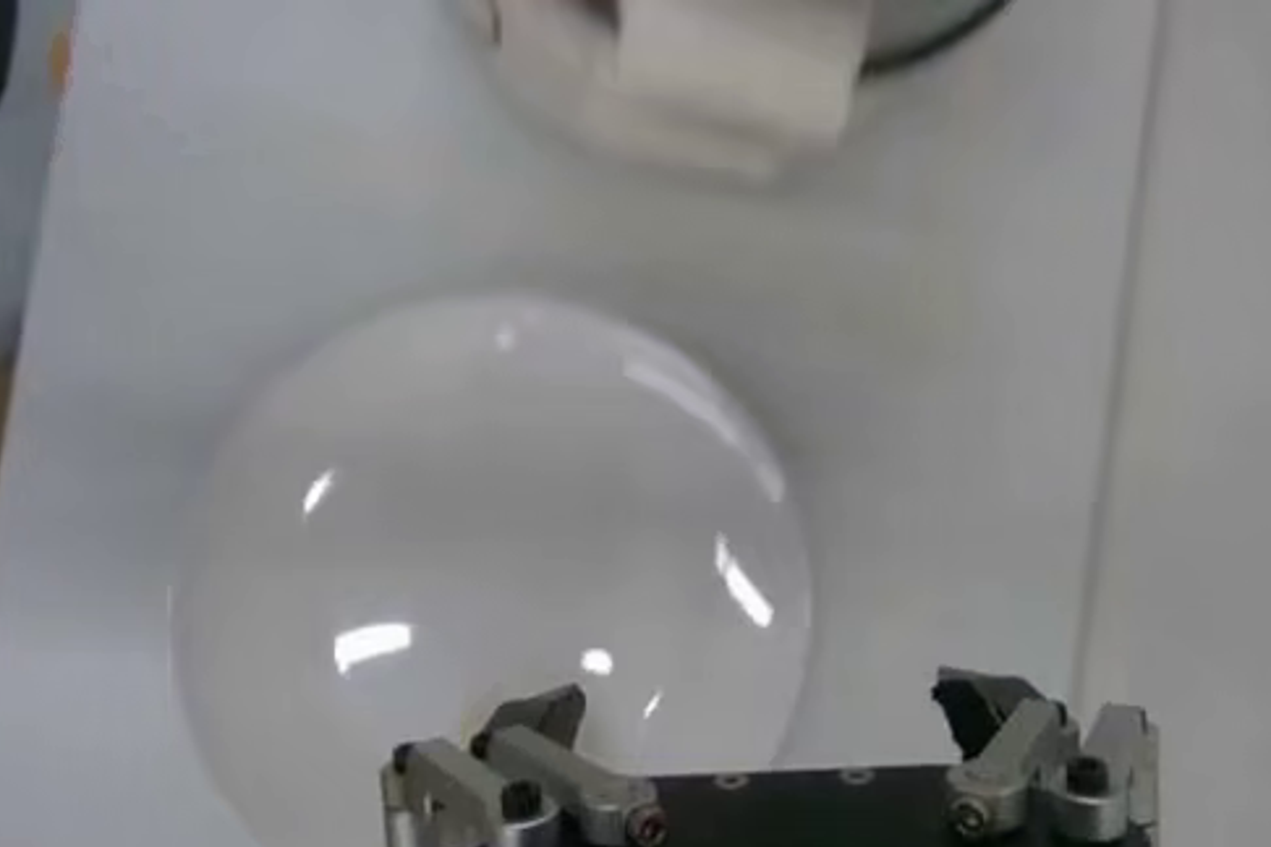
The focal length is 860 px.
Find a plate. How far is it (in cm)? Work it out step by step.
Pixel: (492, 589)
Opposite edges: (185, 658), (782, 475)
Size in the image = √((782 − 185)² + (658 − 475)²) = 624 px
Real size ≈ 30.9 cm
Distance = focal length × real size ÷ size in the image = 860 × 30.9 ÷ 624 = 42.6 cm
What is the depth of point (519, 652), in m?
0.451
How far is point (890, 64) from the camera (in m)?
0.332
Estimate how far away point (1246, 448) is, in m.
0.602
